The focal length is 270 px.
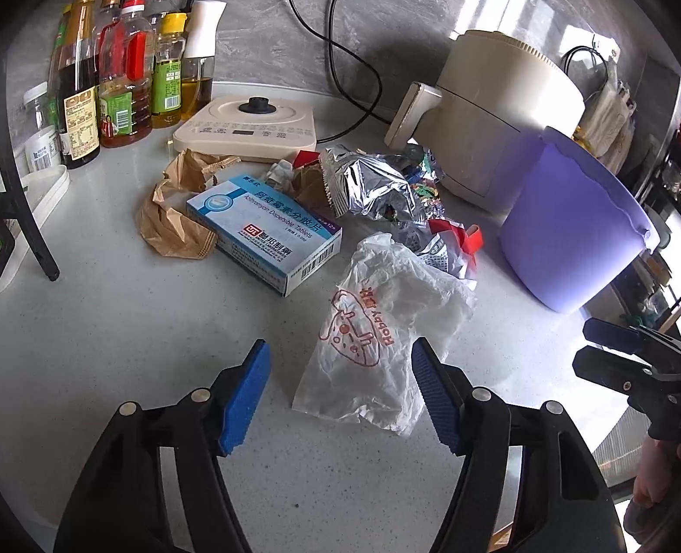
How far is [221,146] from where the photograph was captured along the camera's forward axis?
0.24m

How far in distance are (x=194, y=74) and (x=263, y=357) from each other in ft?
1.40

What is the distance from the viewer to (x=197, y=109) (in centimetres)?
32.3

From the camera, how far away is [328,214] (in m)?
0.21

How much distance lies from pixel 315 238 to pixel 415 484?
0.540 ft

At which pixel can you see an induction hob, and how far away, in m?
(249,127), 0.273 m

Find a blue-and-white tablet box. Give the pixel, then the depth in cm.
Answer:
[266, 231], 16.9 cm

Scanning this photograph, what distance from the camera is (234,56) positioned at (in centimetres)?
31.7

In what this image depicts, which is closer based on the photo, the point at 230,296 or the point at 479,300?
the point at 230,296

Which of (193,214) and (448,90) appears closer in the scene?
(193,214)

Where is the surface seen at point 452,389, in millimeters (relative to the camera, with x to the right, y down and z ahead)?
(37, 37, 77)

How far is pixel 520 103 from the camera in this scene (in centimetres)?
21.8

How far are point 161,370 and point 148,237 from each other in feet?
0.34

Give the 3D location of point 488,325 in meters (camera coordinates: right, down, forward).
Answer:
(0.126, 0.041, 0.201)

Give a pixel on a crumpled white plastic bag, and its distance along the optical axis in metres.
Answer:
[384,336], 0.135 metres

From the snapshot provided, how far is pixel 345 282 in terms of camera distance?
0.458 feet

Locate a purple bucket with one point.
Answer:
(571, 227)

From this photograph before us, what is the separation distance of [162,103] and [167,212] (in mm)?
280

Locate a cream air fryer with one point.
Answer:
(501, 109)

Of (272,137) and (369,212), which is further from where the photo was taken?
(272,137)

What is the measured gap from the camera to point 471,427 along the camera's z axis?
0.205ft

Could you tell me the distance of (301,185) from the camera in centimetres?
22.2
